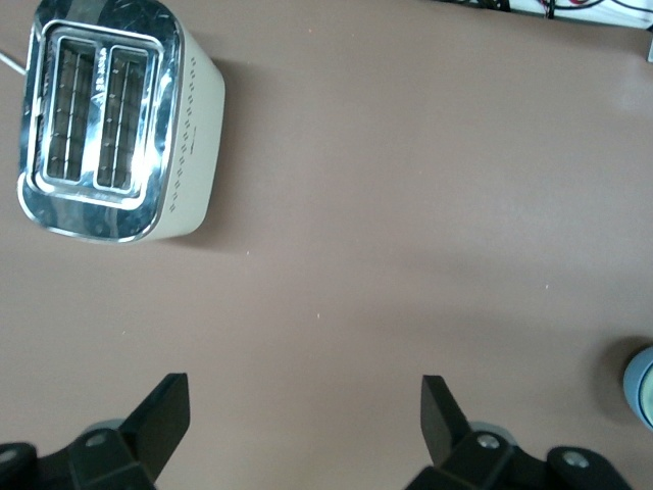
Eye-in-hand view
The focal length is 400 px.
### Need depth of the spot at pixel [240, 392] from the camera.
about 60.2 cm

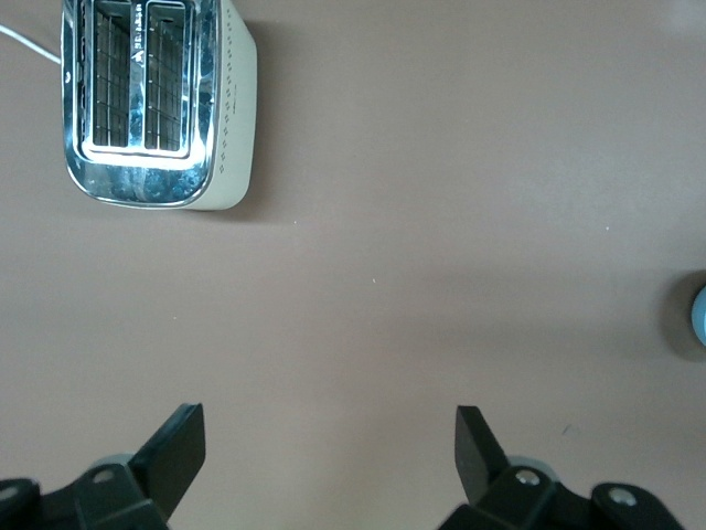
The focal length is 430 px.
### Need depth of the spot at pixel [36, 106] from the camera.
about 59.2 cm

